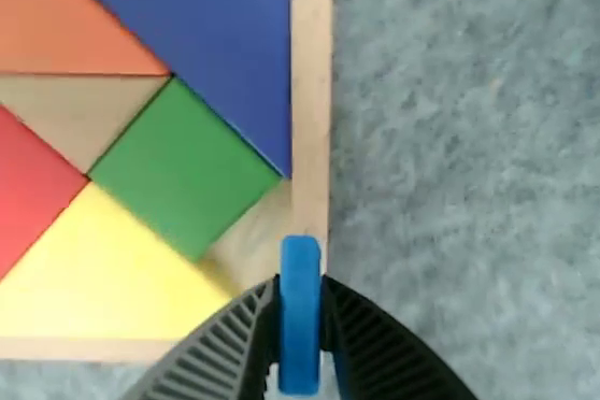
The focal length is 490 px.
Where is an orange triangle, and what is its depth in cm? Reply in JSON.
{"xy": [75, 31], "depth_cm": 11.1}
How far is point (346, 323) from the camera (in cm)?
10.4
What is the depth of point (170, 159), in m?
0.123
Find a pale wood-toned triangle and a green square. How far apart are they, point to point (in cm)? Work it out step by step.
Pale wood-toned triangle: at (75, 112), depth ≈ 11.9 cm
Green square: at (184, 172), depth ≈ 12.4 cm
Difference across the image ≈ 2.8 cm
Depth difference = 12.4 − 11.9 = 0.5 cm
Straight-line distance = √(difference across the image² + depth difference²) = √(2.8² + 0.5²) = 2.8 cm
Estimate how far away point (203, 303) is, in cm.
14.2
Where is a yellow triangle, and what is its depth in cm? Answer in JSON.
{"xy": [98, 279], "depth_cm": 13.8}
